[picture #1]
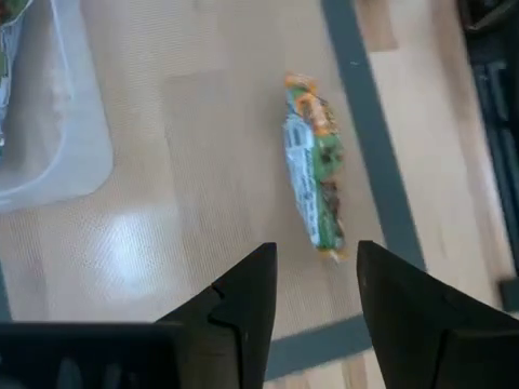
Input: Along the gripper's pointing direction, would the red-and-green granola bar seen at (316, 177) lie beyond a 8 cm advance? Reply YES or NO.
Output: YES
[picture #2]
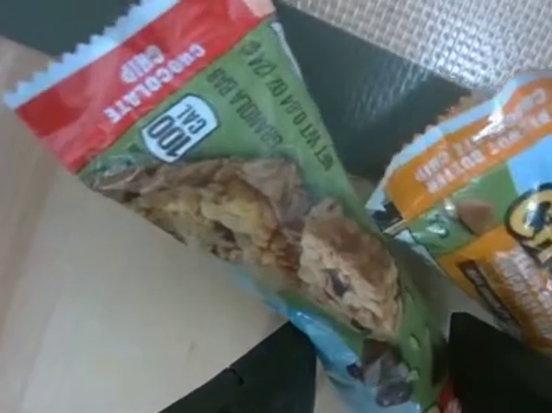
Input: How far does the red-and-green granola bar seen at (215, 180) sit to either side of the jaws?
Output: Left: 3.1 cm
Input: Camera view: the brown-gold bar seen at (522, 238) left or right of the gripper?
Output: Right
